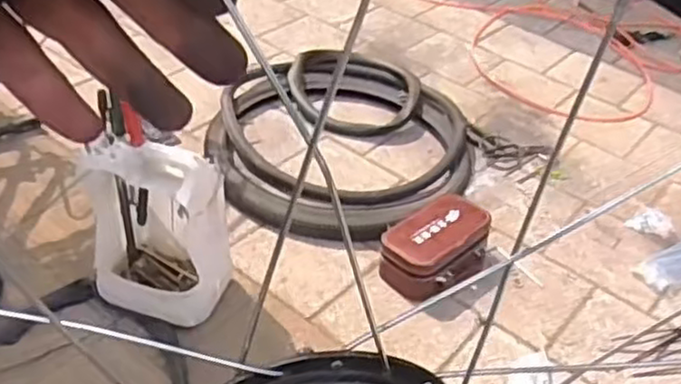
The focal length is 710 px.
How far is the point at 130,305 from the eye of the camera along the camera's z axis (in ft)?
4.131

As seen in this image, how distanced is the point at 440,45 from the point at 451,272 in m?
0.993

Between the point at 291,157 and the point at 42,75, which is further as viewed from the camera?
the point at 291,157

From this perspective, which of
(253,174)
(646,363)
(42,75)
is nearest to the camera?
(42,75)

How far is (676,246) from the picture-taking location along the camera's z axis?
1.576 m

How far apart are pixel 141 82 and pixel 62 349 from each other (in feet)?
3.637

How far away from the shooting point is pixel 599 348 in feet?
4.427

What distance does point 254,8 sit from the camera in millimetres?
2199

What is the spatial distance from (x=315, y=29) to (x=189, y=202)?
3.804 ft

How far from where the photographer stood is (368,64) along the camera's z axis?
1.959 meters

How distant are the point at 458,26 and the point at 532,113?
0.555m

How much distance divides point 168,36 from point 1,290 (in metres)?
1.196

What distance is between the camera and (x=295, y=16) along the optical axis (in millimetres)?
2220

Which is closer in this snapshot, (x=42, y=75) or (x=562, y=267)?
(x=42, y=75)

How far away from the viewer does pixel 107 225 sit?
1.262 m

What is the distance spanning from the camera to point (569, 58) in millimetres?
2074

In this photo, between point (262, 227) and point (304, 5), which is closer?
point (262, 227)

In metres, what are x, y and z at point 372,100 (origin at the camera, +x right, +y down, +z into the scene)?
(0.083, -0.236, 1.844)

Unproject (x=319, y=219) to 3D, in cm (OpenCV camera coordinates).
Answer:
(-4.5, 5.9, 151.4)

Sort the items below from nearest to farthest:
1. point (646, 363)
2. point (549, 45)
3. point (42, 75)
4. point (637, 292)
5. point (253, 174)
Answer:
1. point (42, 75)
2. point (646, 363)
3. point (637, 292)
4. point (253, 174)
5. point (549, 45)

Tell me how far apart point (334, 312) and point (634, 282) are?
64.1cm

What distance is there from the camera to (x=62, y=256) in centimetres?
138.5

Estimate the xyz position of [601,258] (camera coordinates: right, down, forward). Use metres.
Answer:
(0.563, 0.143, 1.531)
